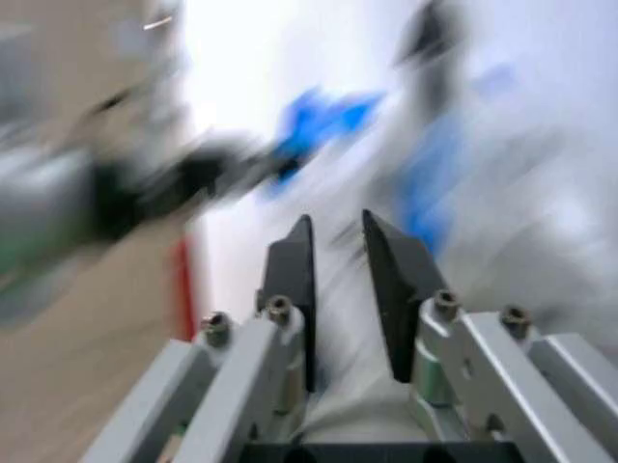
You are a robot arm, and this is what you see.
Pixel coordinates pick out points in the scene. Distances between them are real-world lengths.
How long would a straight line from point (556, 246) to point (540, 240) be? 1.4 cm
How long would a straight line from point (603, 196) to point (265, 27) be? 61.9 cm
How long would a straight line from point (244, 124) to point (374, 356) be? 50.2 cm
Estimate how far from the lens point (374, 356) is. 49.9 cm
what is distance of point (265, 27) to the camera 68.1 cm
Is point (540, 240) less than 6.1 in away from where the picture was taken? no
